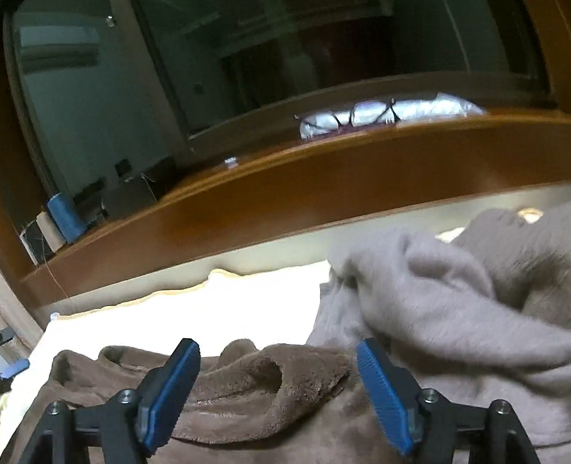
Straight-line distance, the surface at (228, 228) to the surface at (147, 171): 15 cm.
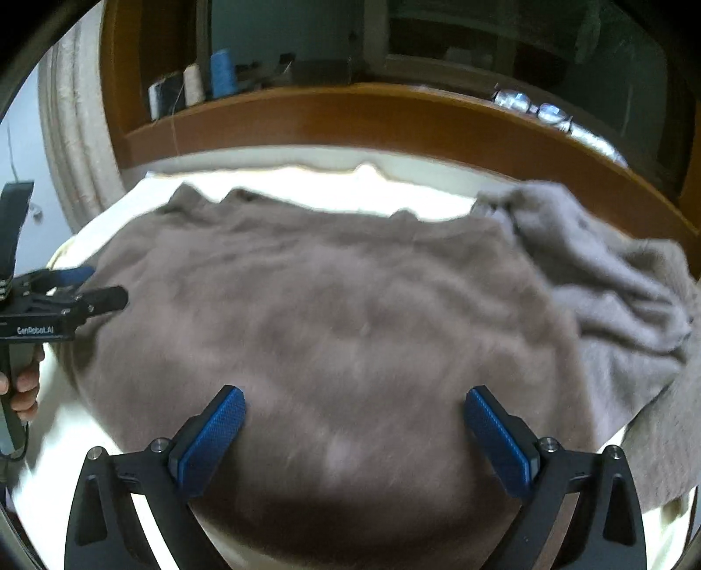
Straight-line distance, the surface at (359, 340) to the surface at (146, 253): 24 cm.
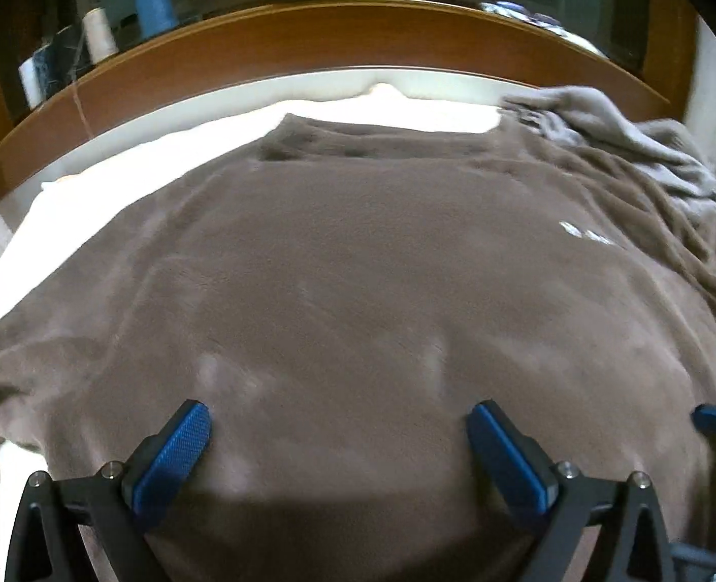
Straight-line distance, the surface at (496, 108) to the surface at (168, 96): 47 cm.
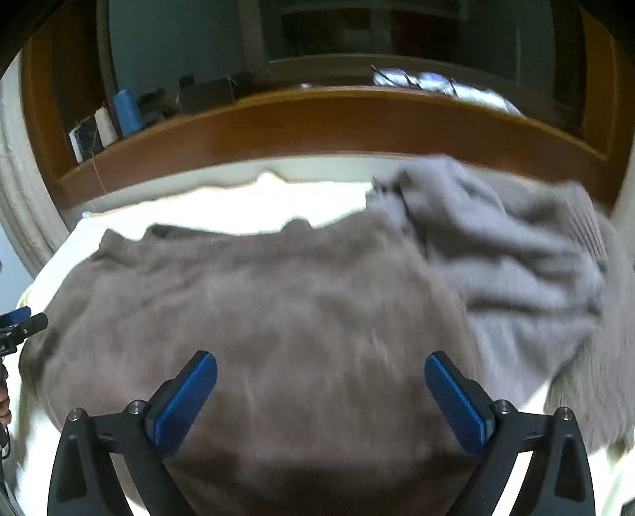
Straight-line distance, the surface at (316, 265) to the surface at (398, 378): 12 cm.
